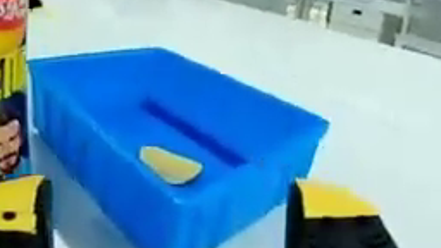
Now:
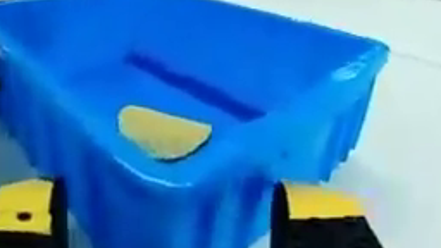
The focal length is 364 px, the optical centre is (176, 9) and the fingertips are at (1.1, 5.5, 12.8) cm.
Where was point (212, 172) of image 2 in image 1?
[205, 196]
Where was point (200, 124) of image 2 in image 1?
[195, 162]
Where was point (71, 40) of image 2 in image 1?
[103, 89]
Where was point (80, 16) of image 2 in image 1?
[109, 73]
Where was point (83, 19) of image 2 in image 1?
[111, 75]
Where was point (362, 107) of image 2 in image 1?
[309, 166]
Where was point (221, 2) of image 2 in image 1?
[216, 74]
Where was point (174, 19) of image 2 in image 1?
[180, 80]
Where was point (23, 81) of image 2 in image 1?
[66, 114]
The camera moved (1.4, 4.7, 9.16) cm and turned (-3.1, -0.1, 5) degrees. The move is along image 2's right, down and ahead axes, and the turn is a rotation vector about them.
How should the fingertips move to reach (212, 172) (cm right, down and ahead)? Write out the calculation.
In image 1: (205, 196)
Lens distortion: too large to triangulate
Estimated depth ≈ 8.3 cm
Right of the camera ≈ 0.9 cm
Down from the camera ≈ 4.0 cm
Offset = (right, down, depth) − fingertips = (0.9, 4.0, 8.3) − (1.1, 5.5, 12.8) = (-0.2, -1.5, -4.5) cm
Would the fingertips close on that exact spot? maybe
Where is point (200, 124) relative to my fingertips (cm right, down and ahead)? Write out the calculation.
In image 1: (195, 162)
Lens distortion: too large to triangulate
Estimated depth ≈ 21.0 cm
Right of the camera ≈ 1.5 cm
Down from the camera ≈ 6.9 cm
Offset = (right, down, depth) − fingertips = (1.5, 6.9, 21.0) − (1.1, 5.5, 12.8) = (0.4, 1.4, 8.2) cm
Would the fingertips close on that exact spot? no
